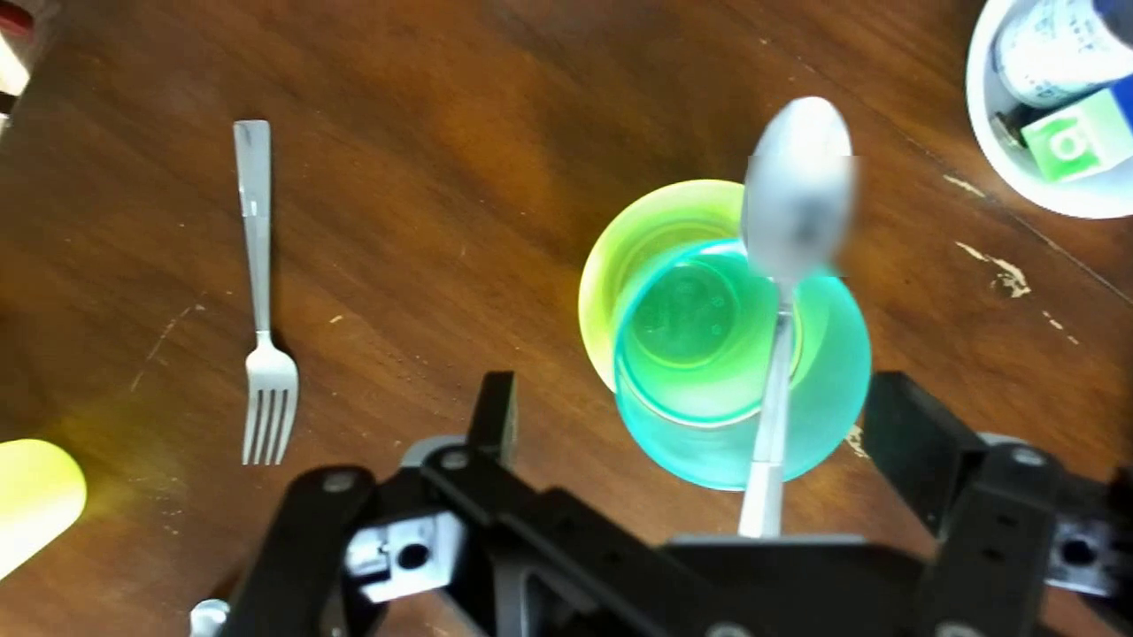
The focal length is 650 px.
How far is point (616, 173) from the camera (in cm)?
34.8
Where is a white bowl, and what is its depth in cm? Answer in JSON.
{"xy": [1091, 197], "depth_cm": 31.6}
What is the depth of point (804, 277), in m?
0.211
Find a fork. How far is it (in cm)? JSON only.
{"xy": [273, 372], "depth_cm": 36.5}
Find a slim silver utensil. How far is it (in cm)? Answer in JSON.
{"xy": [800, 169], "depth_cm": 19.0}
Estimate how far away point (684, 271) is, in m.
0.349
